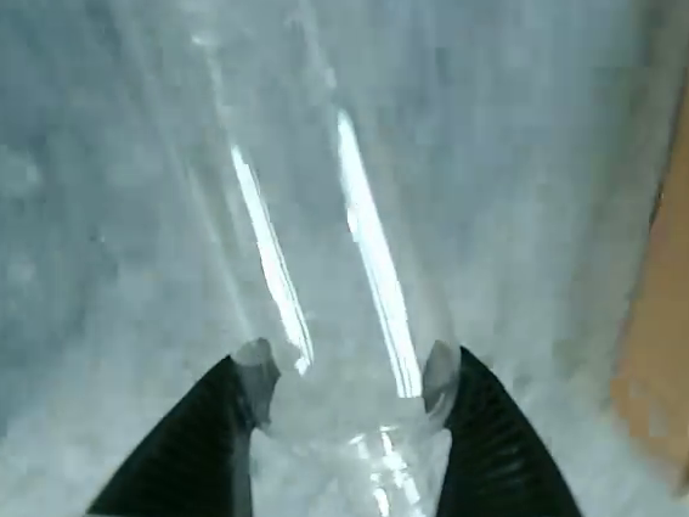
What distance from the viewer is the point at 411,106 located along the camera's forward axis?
0.148 metres

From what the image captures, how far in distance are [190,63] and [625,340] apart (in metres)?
0.167

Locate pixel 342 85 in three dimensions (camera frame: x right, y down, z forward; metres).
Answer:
(-0.001, -0.044, 0.142)

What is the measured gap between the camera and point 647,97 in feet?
0.541

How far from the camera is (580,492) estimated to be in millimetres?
216

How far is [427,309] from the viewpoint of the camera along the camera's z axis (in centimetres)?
16.2

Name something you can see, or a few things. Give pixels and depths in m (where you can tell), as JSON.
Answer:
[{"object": "box wall", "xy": [684, 273], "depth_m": 0.166}, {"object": "clear uncapped bottle", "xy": [332, 214]}]

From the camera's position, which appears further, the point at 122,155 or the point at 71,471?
the point at 71,471

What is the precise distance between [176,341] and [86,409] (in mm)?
31

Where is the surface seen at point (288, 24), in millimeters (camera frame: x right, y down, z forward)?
(-13, -56, 134)

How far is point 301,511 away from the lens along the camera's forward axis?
0.607 ft

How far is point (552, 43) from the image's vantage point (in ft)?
0.497

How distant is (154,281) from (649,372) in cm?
16.1

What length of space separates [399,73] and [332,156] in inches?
1.12

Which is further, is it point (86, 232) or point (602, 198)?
point (602, 198)

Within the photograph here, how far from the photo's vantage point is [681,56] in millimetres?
162

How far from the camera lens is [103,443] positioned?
16.0 centimetres

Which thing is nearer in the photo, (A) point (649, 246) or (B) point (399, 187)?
(B) point (399, 187)
